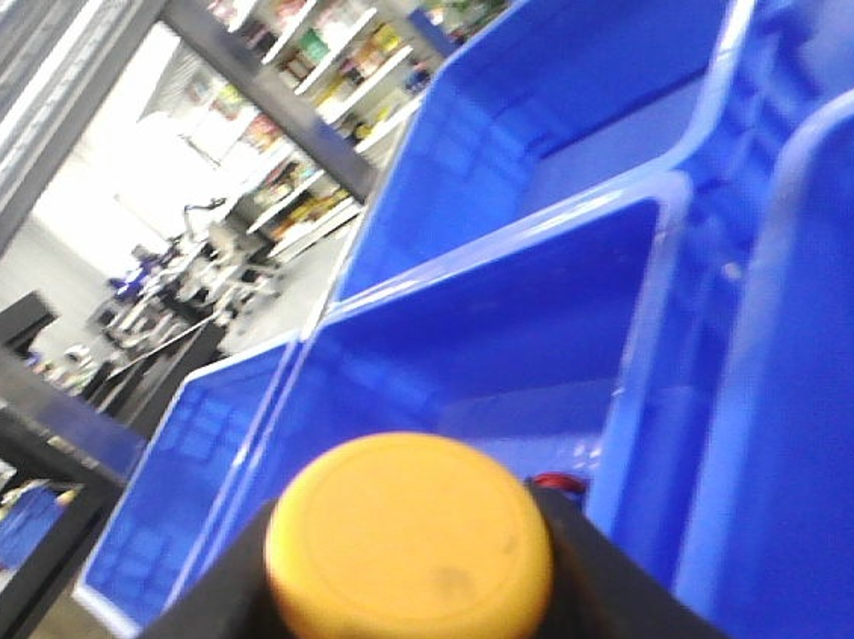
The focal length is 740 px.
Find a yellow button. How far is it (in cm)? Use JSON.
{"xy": [407, 547], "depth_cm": 8.9}
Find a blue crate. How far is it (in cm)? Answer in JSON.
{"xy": [783, 562], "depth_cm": 24.9}
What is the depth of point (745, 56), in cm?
37.7
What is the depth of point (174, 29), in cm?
119.8
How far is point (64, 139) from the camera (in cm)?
105.8
